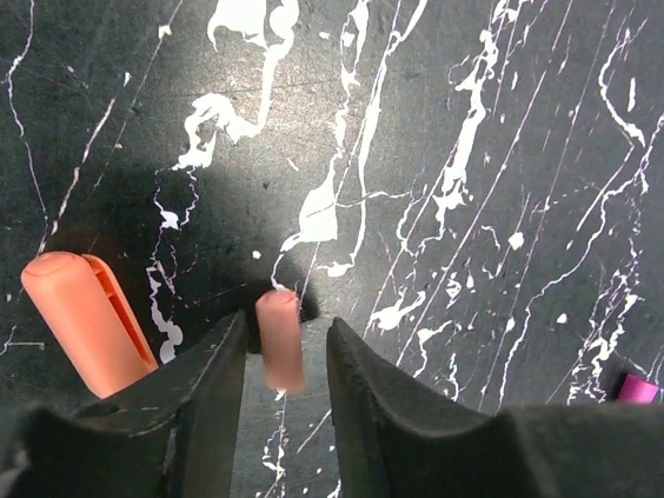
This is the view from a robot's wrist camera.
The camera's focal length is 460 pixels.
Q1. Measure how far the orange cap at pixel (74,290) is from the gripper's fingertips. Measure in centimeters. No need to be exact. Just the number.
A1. 6

